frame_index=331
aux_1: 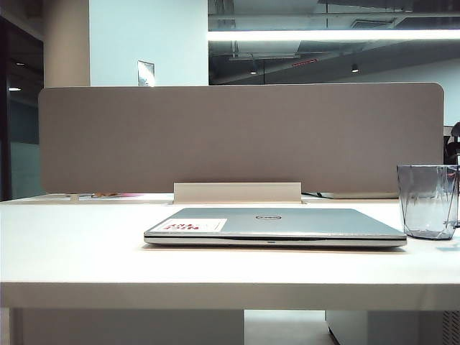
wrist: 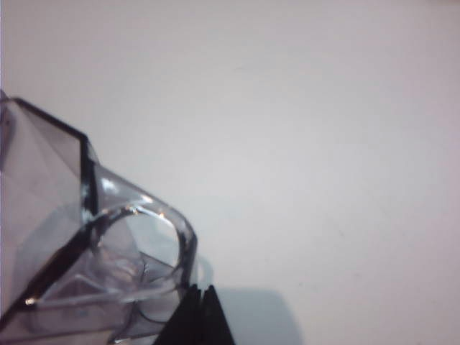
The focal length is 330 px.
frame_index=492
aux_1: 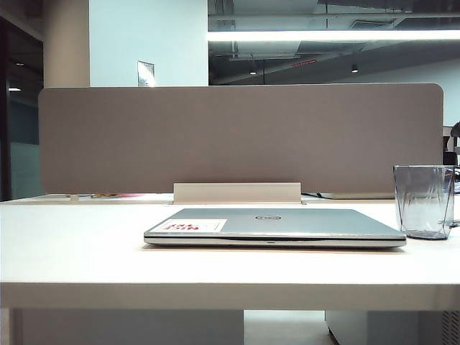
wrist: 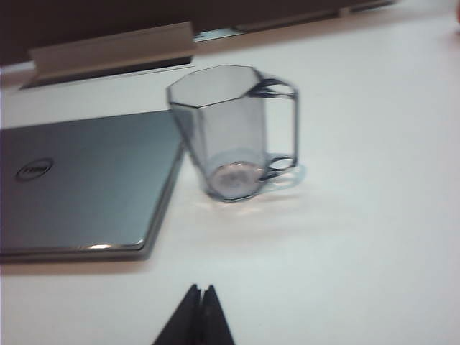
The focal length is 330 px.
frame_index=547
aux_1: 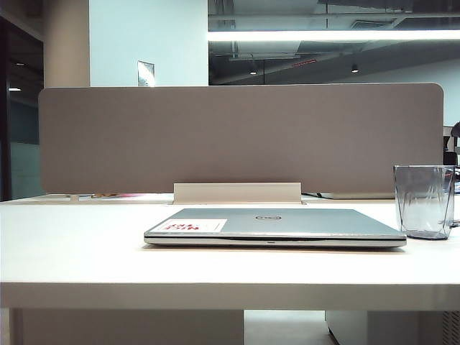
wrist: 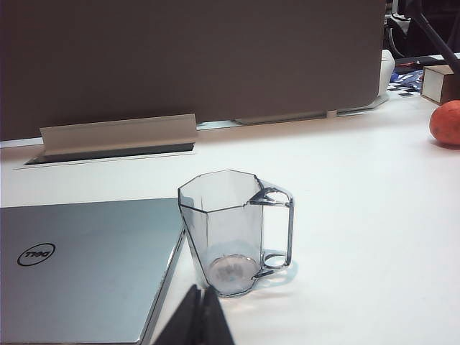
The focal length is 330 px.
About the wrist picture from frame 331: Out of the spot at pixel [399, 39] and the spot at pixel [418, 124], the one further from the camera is the spot at pixel [399, 39].
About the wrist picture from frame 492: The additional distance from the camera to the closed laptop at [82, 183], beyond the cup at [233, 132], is 3.0 inches.
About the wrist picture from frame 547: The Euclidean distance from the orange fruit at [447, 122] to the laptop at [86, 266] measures 22.8 inches.
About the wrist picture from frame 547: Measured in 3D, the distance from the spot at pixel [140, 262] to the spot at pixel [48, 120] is 24.3 inches.
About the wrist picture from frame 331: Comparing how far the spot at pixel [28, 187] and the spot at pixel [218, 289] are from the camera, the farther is the spot at pixel [28, 187].
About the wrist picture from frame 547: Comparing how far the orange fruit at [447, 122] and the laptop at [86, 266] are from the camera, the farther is the orange fruit.
